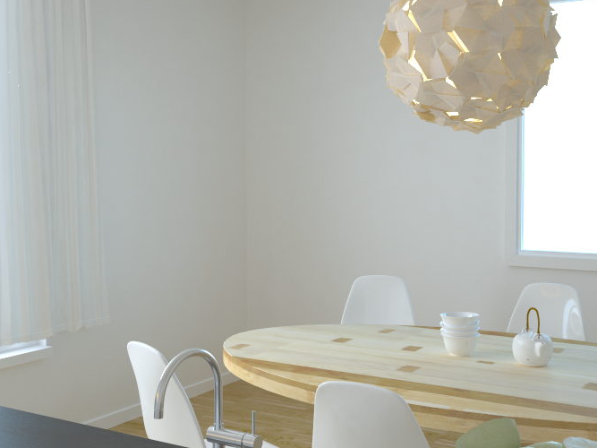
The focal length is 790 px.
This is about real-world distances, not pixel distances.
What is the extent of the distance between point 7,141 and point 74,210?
522mm

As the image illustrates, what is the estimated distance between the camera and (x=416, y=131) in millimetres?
4818

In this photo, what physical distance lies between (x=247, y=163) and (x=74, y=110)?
159 centimetres

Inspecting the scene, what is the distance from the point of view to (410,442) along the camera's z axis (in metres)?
1.99

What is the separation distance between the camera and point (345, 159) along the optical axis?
5.11 metres

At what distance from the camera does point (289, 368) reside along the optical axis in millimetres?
2887

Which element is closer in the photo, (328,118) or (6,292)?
(6,292)

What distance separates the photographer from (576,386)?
8.49 ft

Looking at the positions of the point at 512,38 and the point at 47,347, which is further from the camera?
the point at 47,347

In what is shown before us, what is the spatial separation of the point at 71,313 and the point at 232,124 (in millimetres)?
1810

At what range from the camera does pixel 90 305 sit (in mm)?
4310

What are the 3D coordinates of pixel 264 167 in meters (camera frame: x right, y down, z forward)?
(-0.23, -0.39, 5.46)

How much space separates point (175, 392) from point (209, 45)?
3207 mm

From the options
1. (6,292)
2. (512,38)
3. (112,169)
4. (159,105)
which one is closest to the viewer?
(512,38)

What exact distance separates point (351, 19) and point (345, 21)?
4cm

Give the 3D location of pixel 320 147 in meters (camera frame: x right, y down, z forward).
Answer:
(0.15, -0.50, 5.20)

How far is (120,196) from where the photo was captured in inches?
180

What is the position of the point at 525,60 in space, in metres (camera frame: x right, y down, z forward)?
(0.76, -0.55, 2.59)

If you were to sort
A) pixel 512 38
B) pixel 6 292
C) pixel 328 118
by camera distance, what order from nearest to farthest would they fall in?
pixel 512 38 < pixel 6 292 < pixel 328 118

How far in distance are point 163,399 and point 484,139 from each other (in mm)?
3712

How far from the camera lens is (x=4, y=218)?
12.6 feet

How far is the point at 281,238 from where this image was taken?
5.42m

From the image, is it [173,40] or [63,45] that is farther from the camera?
[173,40]
